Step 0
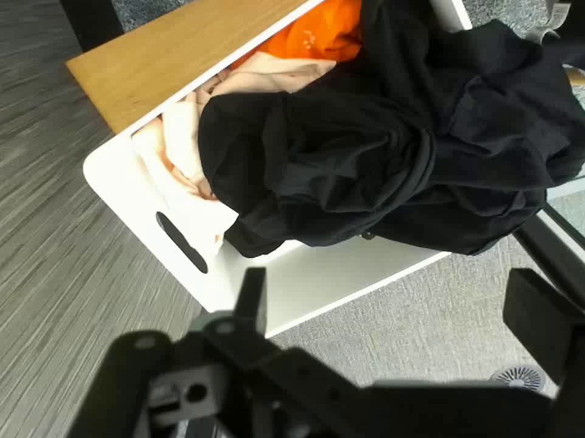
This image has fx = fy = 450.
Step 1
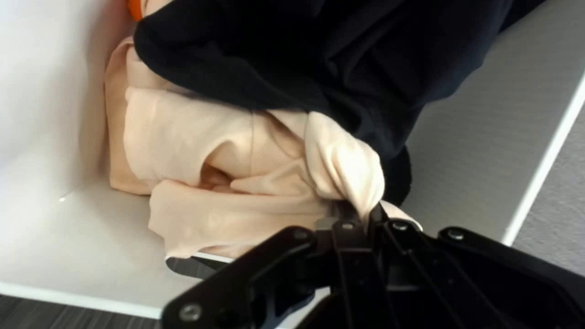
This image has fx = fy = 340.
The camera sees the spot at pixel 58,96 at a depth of 196 mm.
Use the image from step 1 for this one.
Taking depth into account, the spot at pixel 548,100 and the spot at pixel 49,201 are 326 mm apart.
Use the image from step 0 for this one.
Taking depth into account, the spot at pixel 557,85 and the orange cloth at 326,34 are 233 mm apart.
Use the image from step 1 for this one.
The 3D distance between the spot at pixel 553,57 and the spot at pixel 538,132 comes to 51 mm.
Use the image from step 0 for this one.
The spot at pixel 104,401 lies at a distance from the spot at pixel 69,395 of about 720 mm.
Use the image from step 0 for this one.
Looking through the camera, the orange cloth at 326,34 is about 483 mm away.
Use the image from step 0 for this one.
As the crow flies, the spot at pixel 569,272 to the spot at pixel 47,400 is 1058 mm.
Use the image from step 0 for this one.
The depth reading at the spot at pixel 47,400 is 649 mm.
